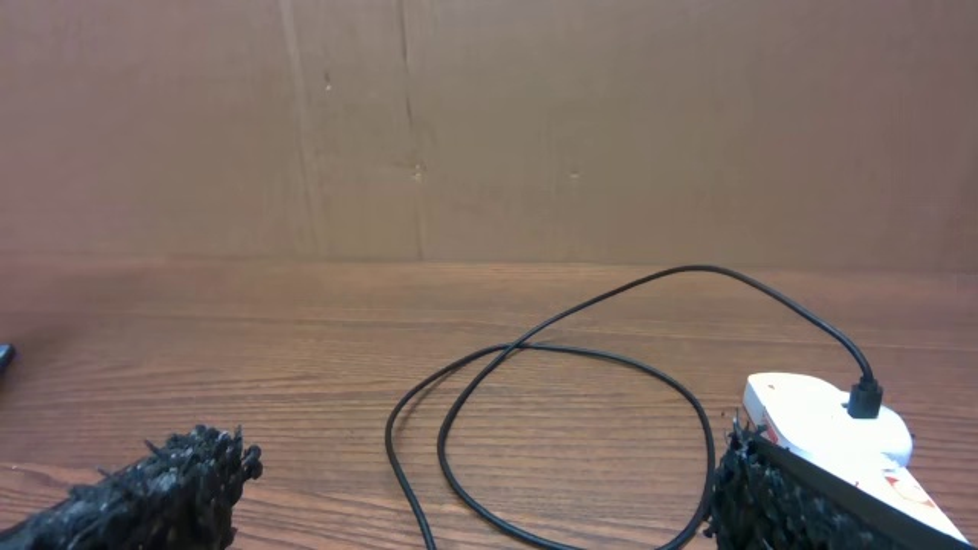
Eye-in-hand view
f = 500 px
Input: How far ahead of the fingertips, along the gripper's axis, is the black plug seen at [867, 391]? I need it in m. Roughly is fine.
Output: 0.15 metres.
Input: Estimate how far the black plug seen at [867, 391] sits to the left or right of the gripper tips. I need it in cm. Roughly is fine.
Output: 21 centimetres right.
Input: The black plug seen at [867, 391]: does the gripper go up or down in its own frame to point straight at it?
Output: Down.
